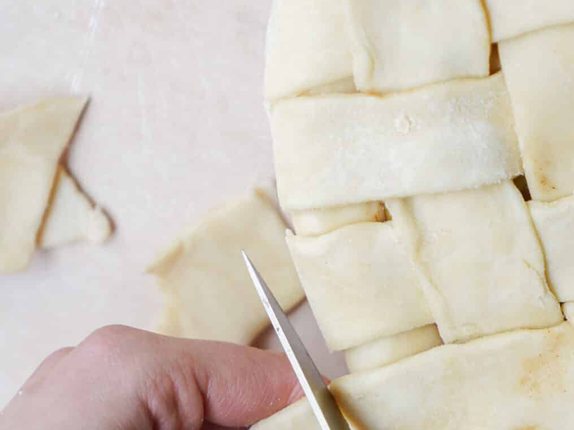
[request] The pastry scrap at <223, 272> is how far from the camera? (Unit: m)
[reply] Looks like 0.404 m.
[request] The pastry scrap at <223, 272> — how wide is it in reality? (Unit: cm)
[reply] The pastry scrap at <223, 272>: about 3.7 cm.
